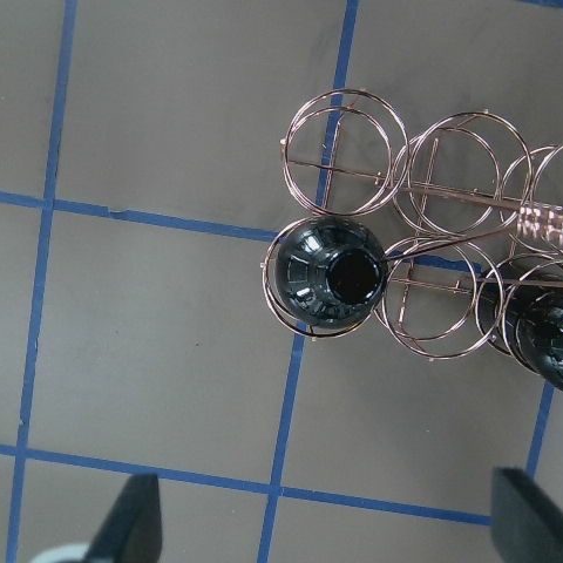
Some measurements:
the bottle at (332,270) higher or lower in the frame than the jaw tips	higher
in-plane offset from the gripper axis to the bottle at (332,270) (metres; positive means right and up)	[0.010, 0.056]
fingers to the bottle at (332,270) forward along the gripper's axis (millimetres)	88
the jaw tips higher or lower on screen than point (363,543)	higher
